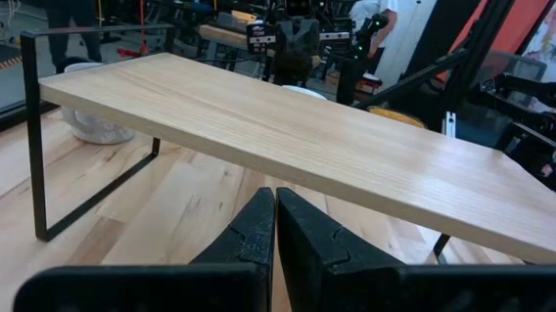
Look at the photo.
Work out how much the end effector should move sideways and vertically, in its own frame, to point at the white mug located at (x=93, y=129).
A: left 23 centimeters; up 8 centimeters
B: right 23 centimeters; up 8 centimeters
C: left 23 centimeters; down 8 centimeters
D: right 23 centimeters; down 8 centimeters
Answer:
C
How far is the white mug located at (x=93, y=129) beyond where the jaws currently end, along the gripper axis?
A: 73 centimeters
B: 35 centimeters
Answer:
B
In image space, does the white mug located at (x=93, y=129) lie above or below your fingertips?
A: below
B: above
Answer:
B
